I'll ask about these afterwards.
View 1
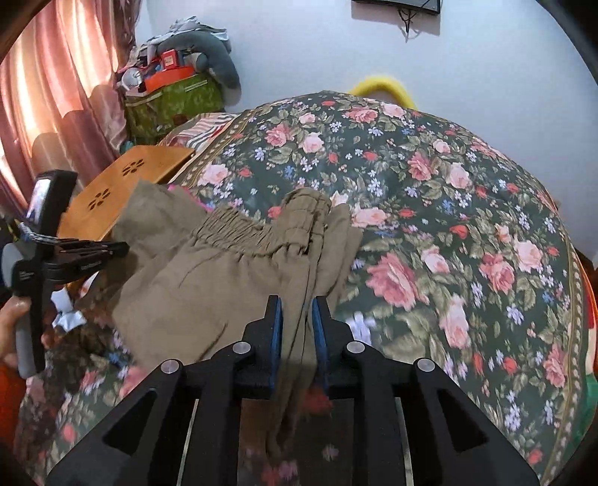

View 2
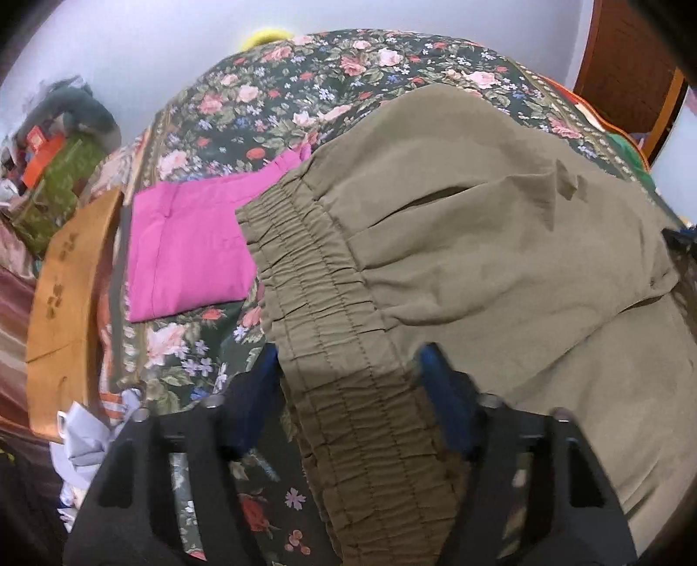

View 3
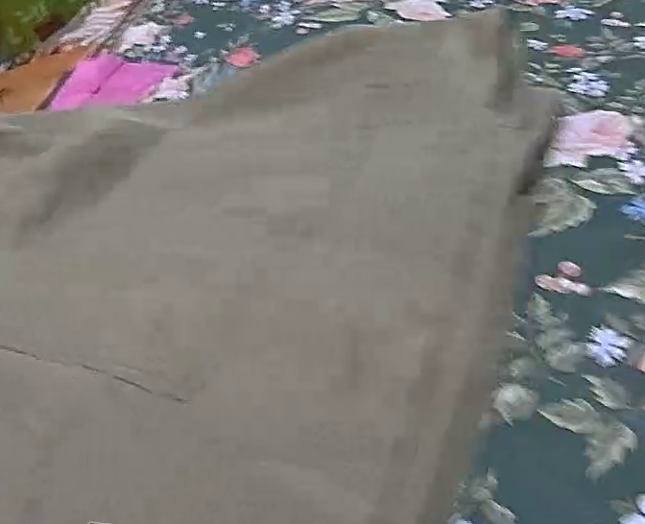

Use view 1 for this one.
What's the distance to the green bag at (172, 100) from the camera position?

942 mm.

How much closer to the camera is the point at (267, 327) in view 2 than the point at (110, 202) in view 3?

122 mm.

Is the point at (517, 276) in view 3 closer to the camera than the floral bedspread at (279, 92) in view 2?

Yes.

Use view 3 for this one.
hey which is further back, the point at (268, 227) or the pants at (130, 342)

The point at (268, 227).

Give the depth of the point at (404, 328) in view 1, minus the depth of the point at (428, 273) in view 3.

-64 mm.

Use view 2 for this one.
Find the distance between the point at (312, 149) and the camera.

289 mm.

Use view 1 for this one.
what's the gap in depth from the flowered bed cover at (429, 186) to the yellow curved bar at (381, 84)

548 mm.

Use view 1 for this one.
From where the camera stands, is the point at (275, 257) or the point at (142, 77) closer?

The point at (275, 257).

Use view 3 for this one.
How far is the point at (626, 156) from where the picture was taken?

249 mm.

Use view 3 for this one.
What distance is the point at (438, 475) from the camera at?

143 mm.

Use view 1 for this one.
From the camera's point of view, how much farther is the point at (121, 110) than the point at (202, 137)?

418 mm.

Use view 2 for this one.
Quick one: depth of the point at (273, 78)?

359 mm.

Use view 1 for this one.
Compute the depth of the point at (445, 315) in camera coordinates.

149 mm.

